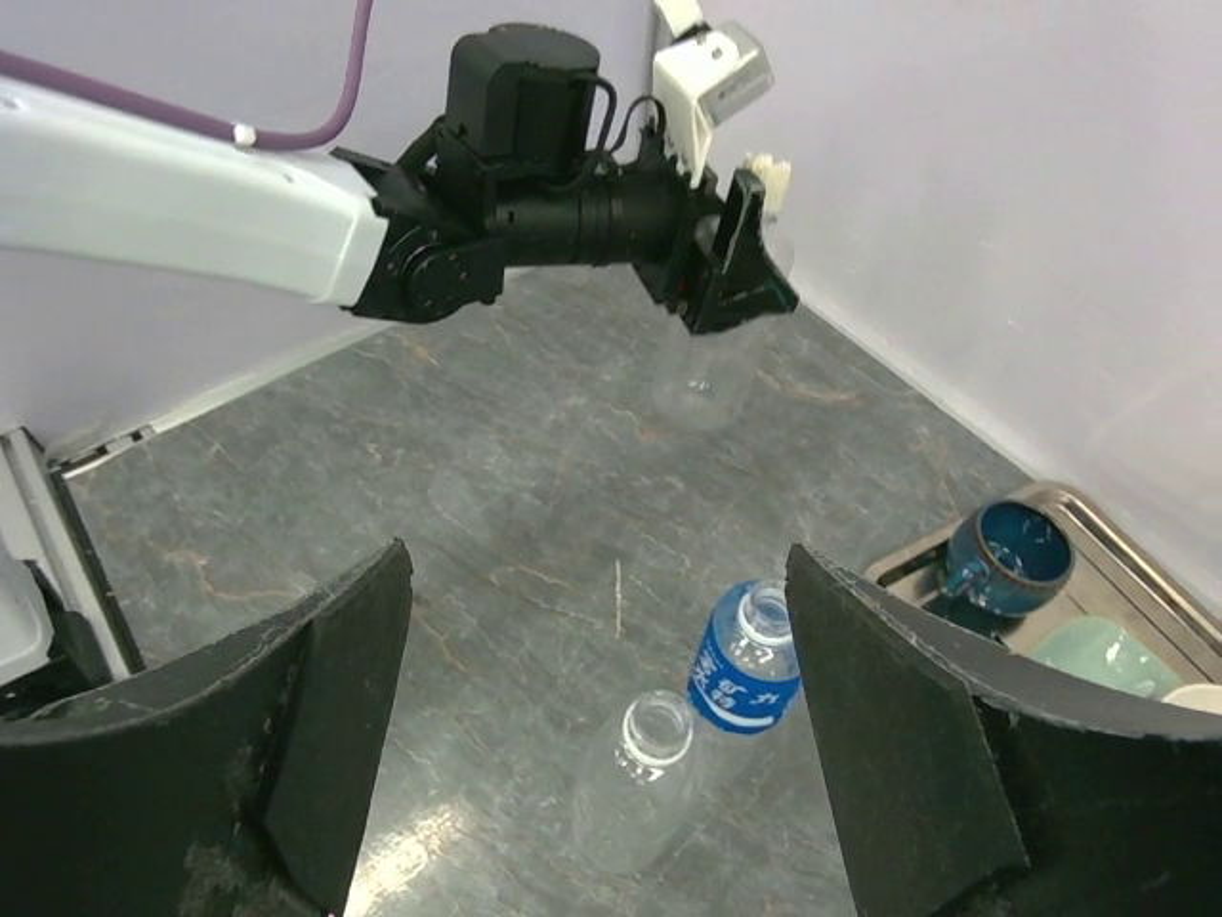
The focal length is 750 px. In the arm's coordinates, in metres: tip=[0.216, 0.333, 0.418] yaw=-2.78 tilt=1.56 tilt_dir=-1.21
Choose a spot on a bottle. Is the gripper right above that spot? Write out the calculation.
Bottle: at (634, 793)
Going straight down, the gripper lands at: (565, 909)
Gap right in the picture ≈ 0.029 m
Gap up in the picture ≈ 0.023 m
Picture right, in the arm's axes = (cos(yaw), sin(yaw)) = (cos(-2.78), sin(-2.78)) = (-0.935, -0.354)
Picture up, in the arm's axes = (-sin(yaw), cos(yaw)) = (0.354, -0.935)
Move = gap right × picture right + gap up × picture up = 0.029 × (-0.935, -0.354) + 0.023 × (0.354, -0.935) = (-0.019, -0.032) m
Goal = tip + move = (0.216, 0.333) + (-0.019, -0.032) = (0.197, 0.301) m
Length of the move = √((-0.019)² + (-0.032)²) = 0.037 m
Lined up (within 0.02 m)? 0.037 ≥ 0.02, so no
